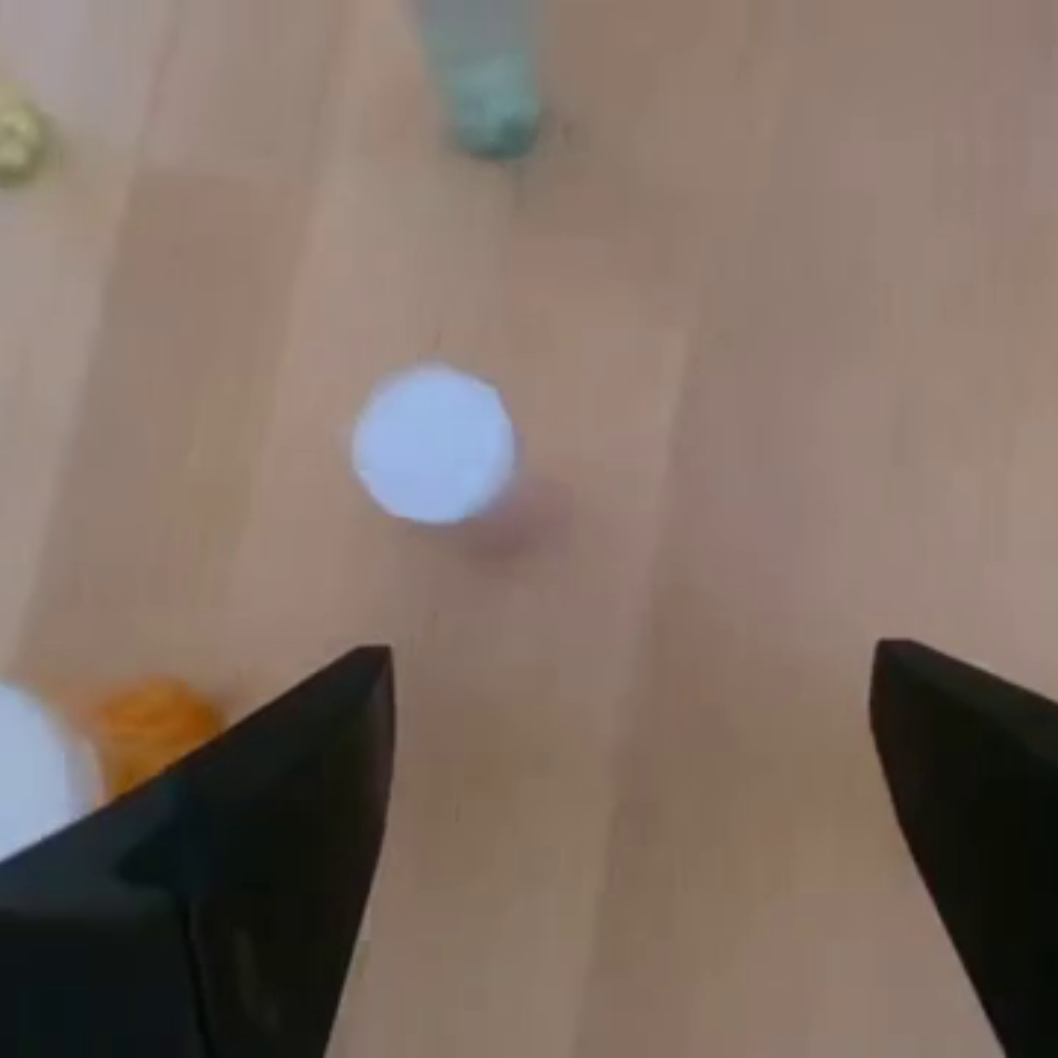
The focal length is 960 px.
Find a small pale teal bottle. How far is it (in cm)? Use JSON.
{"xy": [471, 74], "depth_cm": 19.4}
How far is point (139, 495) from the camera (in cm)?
22.3
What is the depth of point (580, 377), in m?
0.218
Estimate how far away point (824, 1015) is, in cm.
19.5
